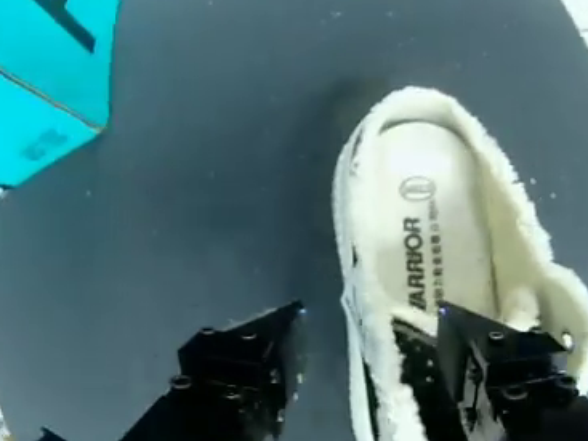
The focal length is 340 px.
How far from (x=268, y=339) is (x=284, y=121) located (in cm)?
13.2

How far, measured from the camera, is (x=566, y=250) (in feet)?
0.547

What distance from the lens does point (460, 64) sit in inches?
7.10

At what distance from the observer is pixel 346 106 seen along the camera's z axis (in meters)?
0.186

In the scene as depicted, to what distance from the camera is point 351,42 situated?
0.188 meters

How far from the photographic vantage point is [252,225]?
7.44 inches

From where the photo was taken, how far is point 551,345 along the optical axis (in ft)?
0.223

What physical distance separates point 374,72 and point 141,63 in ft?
0.526

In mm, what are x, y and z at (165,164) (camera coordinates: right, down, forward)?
(-80, -32, 197)

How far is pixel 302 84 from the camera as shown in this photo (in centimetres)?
19.0

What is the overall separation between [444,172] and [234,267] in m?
0.122

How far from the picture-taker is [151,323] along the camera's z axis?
19.4 centimetres

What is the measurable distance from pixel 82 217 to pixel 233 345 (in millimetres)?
176

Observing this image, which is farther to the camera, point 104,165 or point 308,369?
point 104,165

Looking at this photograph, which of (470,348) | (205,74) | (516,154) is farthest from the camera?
(205,74)

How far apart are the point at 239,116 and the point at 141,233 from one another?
0.093m

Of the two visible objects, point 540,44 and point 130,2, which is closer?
point 540,44

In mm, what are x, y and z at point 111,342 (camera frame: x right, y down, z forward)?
(-128, 83, 197)

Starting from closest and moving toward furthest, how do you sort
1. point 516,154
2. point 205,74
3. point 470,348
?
point 470,348, point 516,154, point 205,74

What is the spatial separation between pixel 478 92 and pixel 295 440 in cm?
24.8

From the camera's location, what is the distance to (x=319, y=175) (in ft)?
0.611

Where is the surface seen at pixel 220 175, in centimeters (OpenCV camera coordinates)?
(-4.3, -2.5, 19.2)
